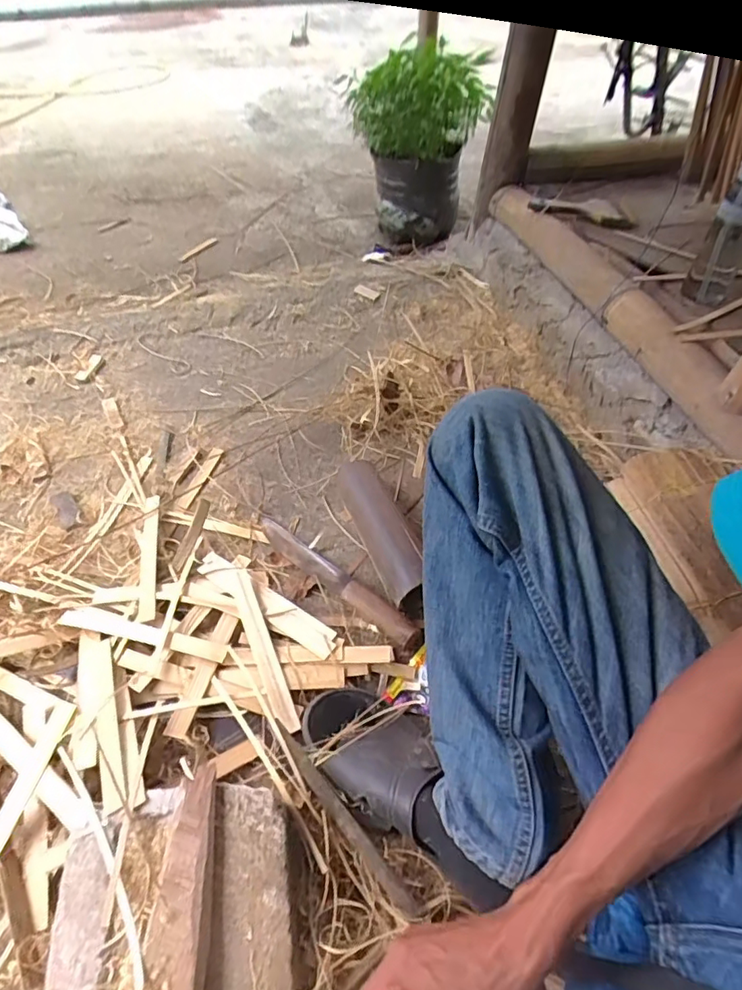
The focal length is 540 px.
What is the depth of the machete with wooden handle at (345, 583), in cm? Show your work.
Opposite edges: (262, 517), (418, 649)
Physical span ≈ 28.8 cm
Span in pixels = √((418 − 262)² + (649 − 517)²) = 204 px
Depth = focal length × physical span ÷ span in pixels = 540 × 28.8 ÷ 204 = 76.2 cm
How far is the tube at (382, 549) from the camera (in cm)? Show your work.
Opposite edges: (348, 462), (422, 626)
Physical span ≈ 26.4 cm
Span in pixels = √((422 − 348)² + (626 − 462)²) = 180 px
Depth = focal length × physical span ÷ span in pixels = 540 × 26.4 ÷ 180 = 79.2 cm
